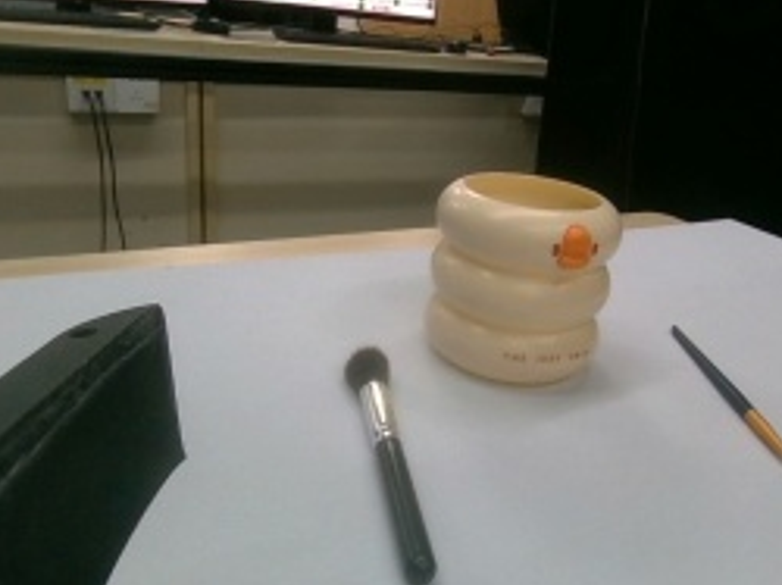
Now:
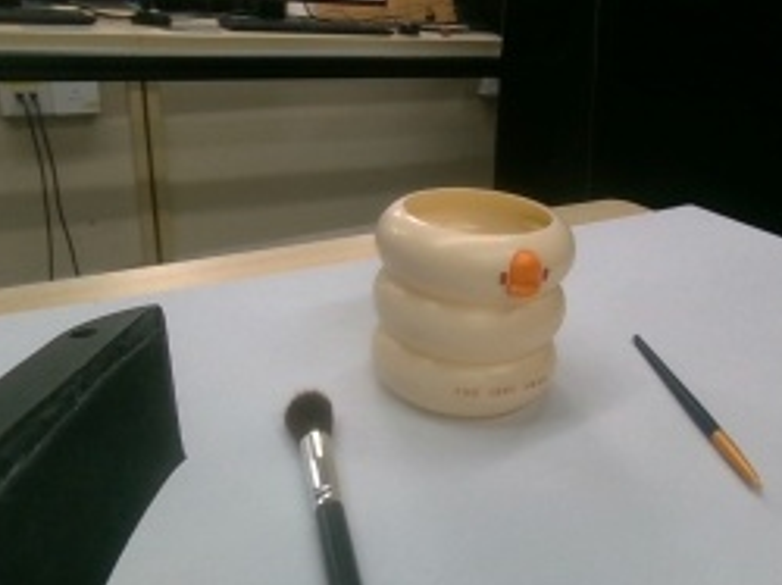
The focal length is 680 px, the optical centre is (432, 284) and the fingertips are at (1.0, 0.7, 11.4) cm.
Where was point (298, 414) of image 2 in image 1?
[359, 366]
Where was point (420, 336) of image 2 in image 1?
[474, 302]
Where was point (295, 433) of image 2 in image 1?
[354, 383]
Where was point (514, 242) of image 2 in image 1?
[567, 218]
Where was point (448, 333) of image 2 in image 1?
[501, 300]
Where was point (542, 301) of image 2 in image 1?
[589, 277]
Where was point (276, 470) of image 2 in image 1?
[336, 416]
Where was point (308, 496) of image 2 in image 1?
[368, 435]
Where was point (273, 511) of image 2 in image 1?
[335, 447]
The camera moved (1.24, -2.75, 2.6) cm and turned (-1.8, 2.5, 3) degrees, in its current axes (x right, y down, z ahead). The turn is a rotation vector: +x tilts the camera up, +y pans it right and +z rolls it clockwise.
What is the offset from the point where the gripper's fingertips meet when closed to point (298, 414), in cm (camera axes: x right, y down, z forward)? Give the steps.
Match in image 1: (359, 366)
Lens distortion: small
Without the rotation = (359, 366) rotated by (1.8, -2.5, -3) degrees = (333, 349)
Shift in y = 349 - 414 = -65 px
Pixels from centre = 349 - 284 = 65 px
Depth = (focal length · move down - pixels from centre · move ahead) / shift = (680 · (-2.75) - 65 · 2.6) / (-65) = (-1870 - 169) / (-65) = -2039 / (-65) = 31.4 cm
Right of the camera = (x - centre x) · depth / focal length = (298 - 432) · 31.4 / 680 = -6.2 cm
Down from the camera = (y - centre y) · depth / focal length = (414 - 284) · 31.4 / 680 = 6.0 cm
Offset = (right, down, depth) - fingertips = (-6.2, 6.0, 31.4) - (1.0, 0.7, 11.4) = (-7.2, 5.3, 20.0) cm
Between the fingers? no
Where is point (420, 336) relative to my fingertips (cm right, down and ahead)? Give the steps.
Match in image 1: (474, 302)
Lens distortion: small
Without the rotation = (474, 302) rotated by (1.8, -2.5, -3) degrees = (445, 279)
Shift in y = 279 - 336 = -57 px
Pixels from centre = 279 - 284 = -5 px
Depth = (focal length · move down - pixels from centre · move ahead) / shift = (680 · (-2.75) - (-5) · 2.6) / (-57) = (-1870 - (-13)) / (-57) = -1857 / (-57) = 32.6 cm
Right of the camera = (x - centre x) · depth / focal length = (420 - 432) · 32.6 / 680 = -0.6 cm
Down from the camera = (y - centre y) · depth / focal length = (336 - 284) · 32.6 / 680 = 2.5 cm
Offset = (right, down, depth) - fingertips = (-0.6, 2.5, 32.6) - (1.0, 0.7, 11.4) = (-1.6, 1.8, 21.2) cm
Between the fingers? no
